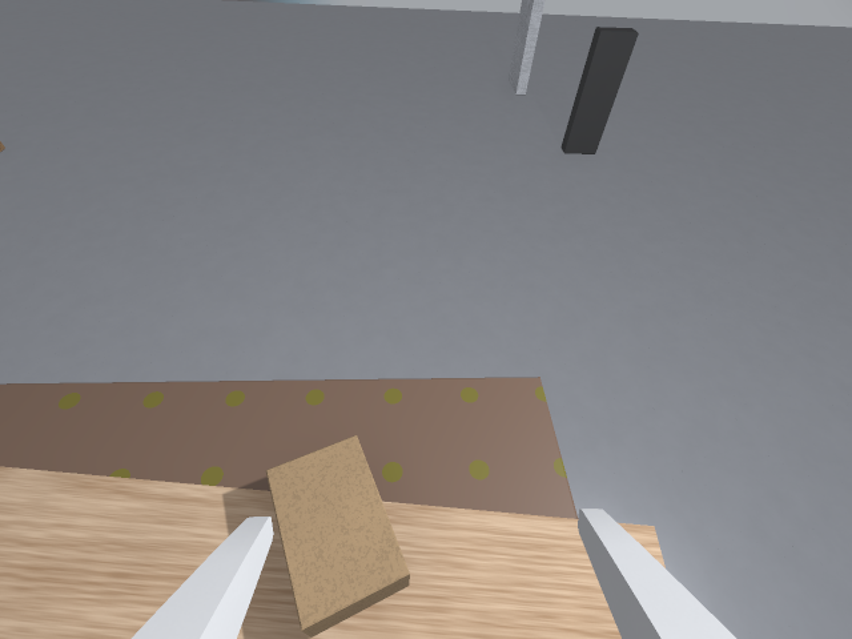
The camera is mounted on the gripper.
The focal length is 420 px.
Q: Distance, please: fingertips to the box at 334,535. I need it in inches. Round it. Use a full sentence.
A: The separation between the fingertips and the box at 334,535 measures 5 in.
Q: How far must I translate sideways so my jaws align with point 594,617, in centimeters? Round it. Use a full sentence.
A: The side offset from the fingertips to point 594,617 works out to 10 cm to the right.
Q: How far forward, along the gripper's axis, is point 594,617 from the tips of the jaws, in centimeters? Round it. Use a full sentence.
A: Counting only the direction the gripper points, point 594,617 is ahead of the jaw tips by 8 cm.
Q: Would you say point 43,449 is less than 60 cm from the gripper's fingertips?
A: yes
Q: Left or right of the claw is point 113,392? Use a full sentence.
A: In the photo, point 113,392 is found to the left of the gripper.
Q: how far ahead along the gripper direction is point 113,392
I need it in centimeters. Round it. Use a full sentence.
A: The approach-axis offset between the TCP and point 113,392 is 20 cm.
